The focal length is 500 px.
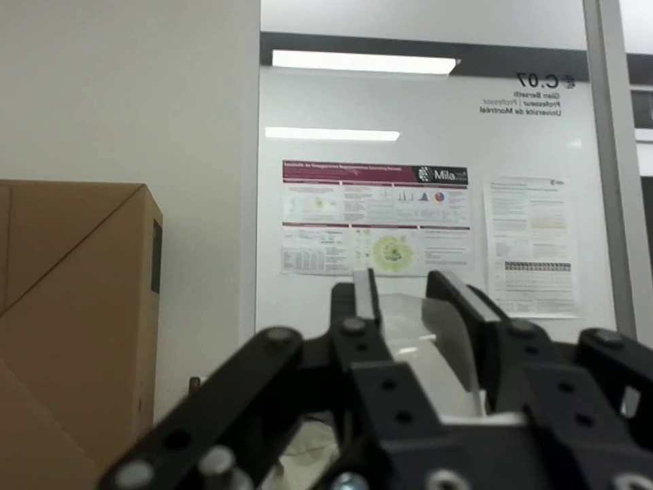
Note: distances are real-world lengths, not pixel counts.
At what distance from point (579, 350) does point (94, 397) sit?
1.046 m

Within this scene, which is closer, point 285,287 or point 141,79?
point 141,79

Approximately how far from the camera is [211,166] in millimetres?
1385

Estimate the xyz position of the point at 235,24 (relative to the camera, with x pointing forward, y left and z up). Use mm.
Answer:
(1433, 263, 638)

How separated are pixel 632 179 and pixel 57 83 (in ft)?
5.108

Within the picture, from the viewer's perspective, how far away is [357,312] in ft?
0.452

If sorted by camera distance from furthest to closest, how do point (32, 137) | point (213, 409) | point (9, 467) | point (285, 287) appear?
point (285, 287), point (32, 137), point (9, 467), point (213, 409)

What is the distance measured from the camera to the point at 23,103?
1279 millimetres

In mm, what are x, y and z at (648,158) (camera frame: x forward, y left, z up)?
(2528, -1591, 426)

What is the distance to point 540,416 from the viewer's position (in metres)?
0.094

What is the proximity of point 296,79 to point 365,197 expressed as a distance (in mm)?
485

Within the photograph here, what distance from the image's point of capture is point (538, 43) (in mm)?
1843

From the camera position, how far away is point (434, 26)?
5.958 ft

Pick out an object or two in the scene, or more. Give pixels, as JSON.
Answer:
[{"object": "jug", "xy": [454, 333]}]

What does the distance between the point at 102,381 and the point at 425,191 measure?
127.4 cm

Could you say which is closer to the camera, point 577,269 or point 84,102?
point 84,102

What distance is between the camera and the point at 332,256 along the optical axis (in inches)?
70.16

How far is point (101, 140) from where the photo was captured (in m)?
1.314
